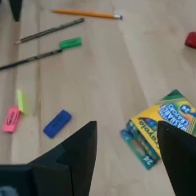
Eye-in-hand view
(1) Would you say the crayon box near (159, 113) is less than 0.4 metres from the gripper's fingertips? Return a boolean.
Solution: true
